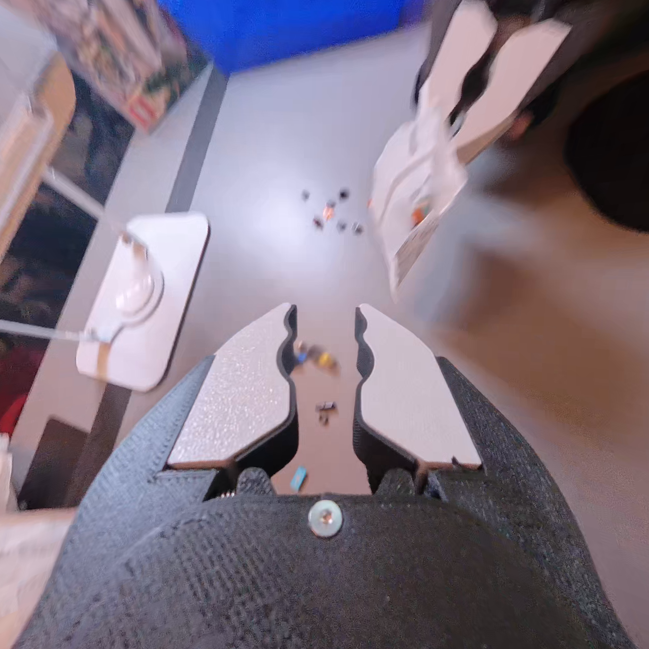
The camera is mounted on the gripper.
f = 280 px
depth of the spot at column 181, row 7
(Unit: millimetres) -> Around 346 mm.
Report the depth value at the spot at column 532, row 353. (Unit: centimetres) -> 20 cm.
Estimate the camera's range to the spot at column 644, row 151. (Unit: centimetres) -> Roughly 19 cm from the viewpoint.
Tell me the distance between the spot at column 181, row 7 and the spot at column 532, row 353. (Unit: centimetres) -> Roughly 54 cm in a straight line.
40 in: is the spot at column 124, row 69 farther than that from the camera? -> no
